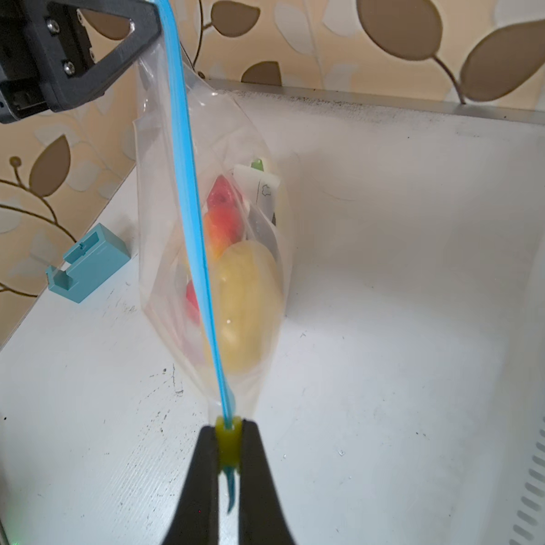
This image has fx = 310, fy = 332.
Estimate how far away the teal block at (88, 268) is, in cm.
46.5
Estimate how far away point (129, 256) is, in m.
0.50
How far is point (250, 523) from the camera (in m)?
0.06
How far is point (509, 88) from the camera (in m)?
0.35
